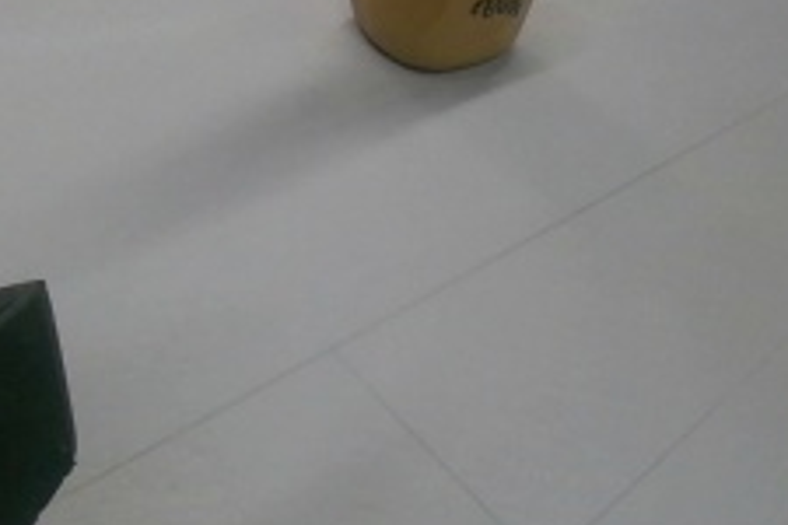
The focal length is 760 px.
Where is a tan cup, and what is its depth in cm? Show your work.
Position in the image: (439, 5)
Opposite edges: (355, 14), (523, 14)
Size in the image = 523 - 355 = 168 px
True size ≈ 7.7 cm
Depth = focal length · true size / size in the image = 760 · 7.7 / 168 = 34.8 cm
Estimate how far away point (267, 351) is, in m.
0.237
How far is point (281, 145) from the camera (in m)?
0.298
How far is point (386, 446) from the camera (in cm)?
22.4
